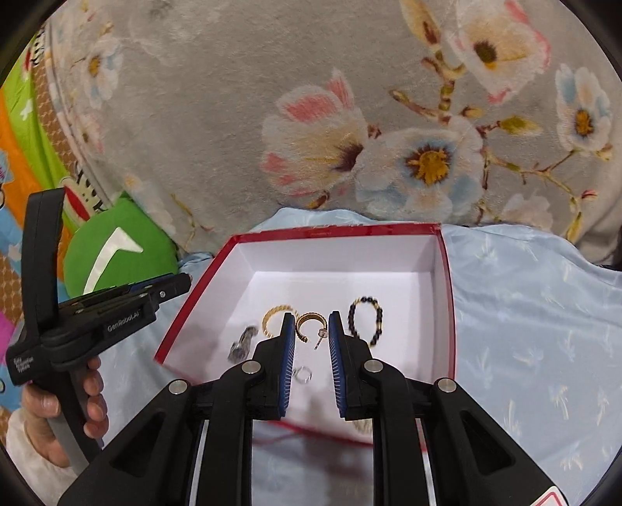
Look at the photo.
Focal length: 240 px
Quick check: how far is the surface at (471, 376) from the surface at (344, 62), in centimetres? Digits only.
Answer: 40
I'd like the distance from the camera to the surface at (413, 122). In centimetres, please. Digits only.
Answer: 26
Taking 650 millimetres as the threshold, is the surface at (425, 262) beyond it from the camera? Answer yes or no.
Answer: No
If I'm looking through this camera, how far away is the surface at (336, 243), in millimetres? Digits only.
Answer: 340
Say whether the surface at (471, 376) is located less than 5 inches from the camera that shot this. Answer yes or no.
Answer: No
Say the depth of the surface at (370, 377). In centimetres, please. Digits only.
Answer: 7
